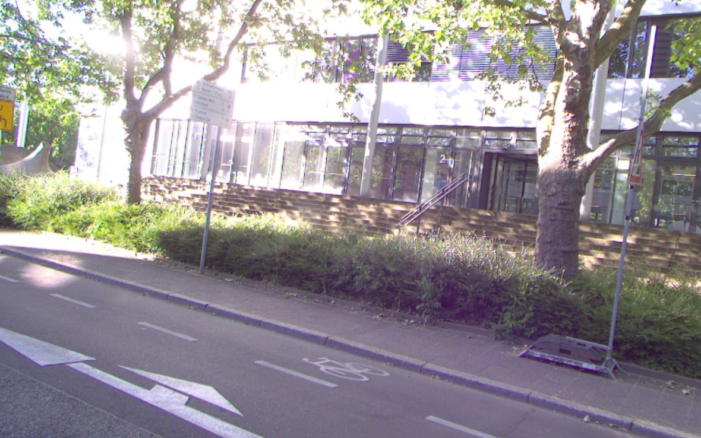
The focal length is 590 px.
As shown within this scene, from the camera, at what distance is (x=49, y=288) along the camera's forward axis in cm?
876

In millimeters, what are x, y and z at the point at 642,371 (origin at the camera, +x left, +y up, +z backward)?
(-3637, -1835, -7127)

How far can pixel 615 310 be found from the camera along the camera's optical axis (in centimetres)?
769

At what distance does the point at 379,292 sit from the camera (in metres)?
9.48

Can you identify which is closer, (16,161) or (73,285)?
(73,285)

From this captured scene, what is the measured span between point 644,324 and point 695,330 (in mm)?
591

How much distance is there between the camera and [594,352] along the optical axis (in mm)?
6983

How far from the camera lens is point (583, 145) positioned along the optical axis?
28.0 feet

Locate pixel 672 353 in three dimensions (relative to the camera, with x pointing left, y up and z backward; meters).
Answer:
(-3.99, -1.60, -7.07)

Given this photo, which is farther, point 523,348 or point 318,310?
point 318,310

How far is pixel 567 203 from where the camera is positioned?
8391 millimetres

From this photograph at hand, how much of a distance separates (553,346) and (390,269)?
2930 mm

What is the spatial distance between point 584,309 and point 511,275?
1226 millimetres

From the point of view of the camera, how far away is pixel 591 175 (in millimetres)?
8501

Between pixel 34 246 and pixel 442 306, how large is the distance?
9040 mm

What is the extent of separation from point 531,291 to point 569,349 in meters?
1.15

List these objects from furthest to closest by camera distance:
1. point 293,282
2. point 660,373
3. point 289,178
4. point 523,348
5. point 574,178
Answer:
1. point 289,178
2. point 293,282
3. point 574,178
4. point 523,348
5. point 660,373

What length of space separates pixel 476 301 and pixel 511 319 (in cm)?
58

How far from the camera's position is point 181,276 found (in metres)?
11.0

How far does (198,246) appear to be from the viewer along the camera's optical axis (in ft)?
39.4

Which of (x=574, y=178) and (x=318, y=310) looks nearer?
(x=574, y=178)

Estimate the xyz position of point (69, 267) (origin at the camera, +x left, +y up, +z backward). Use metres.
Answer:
(5.03, -0.84, -10.78)

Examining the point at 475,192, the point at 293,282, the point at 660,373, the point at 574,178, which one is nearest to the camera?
the point at 660,373
